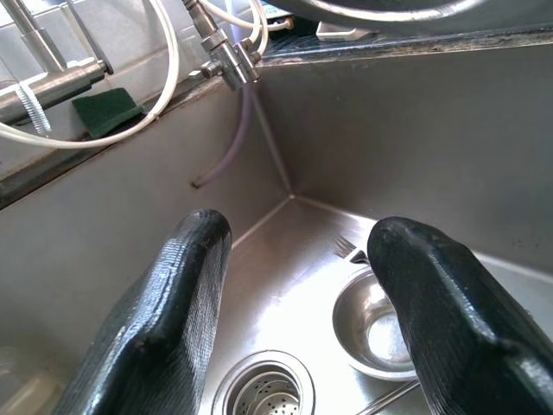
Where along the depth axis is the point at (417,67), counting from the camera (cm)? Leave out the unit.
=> 29.5
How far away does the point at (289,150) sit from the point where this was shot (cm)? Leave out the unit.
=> 50.4
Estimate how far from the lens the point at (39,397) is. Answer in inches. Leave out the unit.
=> 13.0
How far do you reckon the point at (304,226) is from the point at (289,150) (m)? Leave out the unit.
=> 0.117
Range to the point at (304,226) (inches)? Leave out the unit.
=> 20.6
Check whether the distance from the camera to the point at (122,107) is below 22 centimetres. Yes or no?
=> no
